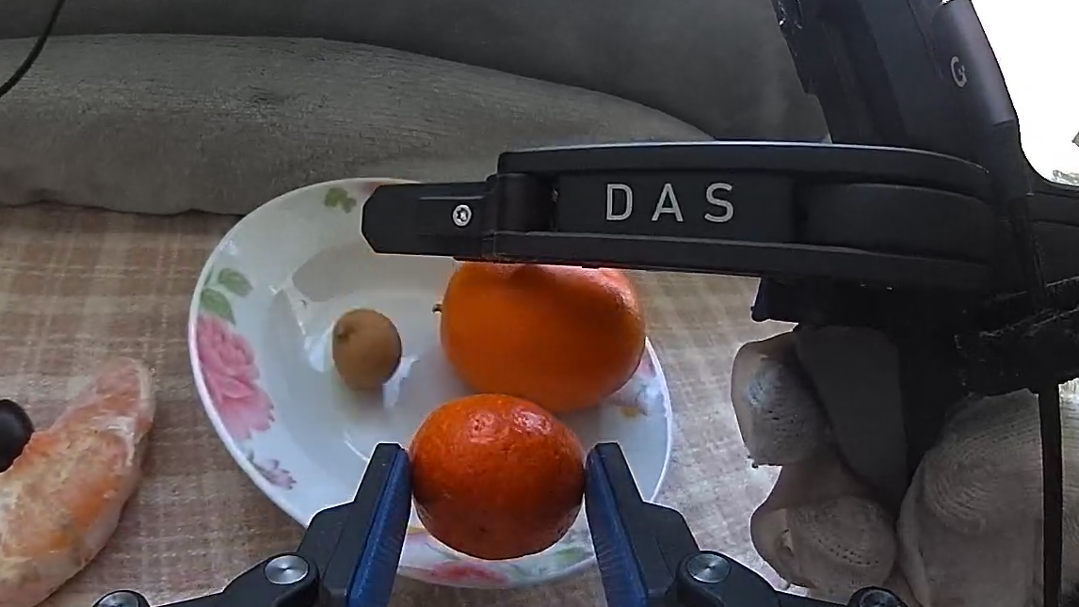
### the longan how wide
25 millimeters

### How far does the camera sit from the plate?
148 millimeters

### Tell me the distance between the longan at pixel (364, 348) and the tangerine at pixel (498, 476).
102 millimeters

